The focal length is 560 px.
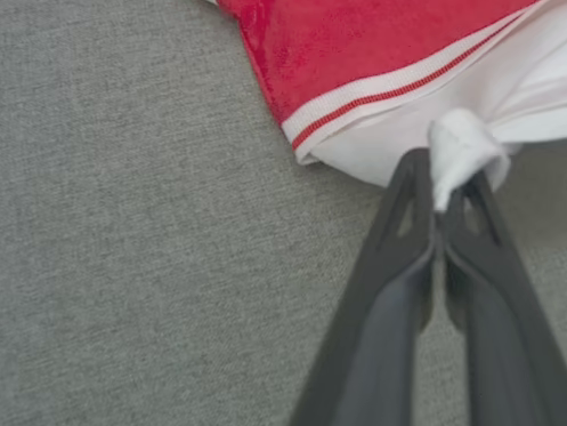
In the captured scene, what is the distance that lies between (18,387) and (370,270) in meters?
0.140

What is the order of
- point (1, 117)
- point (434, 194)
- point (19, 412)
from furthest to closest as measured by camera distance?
point (1, 117) > point (19, 412) > point (434, 194)

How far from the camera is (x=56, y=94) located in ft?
0.687

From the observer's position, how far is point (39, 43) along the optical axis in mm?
217

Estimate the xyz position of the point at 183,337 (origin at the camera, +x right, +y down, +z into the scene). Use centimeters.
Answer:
(-2.8, 3.6, 18.2)

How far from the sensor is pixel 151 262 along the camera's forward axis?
18.9 cm

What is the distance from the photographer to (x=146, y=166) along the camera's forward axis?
0.649 ft

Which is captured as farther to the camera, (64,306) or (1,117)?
(1,117)

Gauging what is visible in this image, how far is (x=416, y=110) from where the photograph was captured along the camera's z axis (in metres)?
0.168

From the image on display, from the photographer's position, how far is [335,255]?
0.185m

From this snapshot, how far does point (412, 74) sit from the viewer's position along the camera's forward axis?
0.605ft

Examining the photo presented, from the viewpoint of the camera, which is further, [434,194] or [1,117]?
[1,117]

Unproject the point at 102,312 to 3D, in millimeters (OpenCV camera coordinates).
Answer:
(-52, 28, 186)

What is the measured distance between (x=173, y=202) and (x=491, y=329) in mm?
140

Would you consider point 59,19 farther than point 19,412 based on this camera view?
Yes

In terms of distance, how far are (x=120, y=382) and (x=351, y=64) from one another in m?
0.123

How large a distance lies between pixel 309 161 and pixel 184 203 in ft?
0.138

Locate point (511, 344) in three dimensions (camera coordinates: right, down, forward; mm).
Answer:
(27, 16, 65)

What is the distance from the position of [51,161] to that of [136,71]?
0.133ft

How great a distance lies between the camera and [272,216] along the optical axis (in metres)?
0.190

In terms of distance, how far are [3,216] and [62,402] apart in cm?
6.0

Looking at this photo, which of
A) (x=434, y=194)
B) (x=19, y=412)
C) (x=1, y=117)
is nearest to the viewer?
(x=434, y=194)

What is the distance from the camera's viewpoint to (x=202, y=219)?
0.191 m
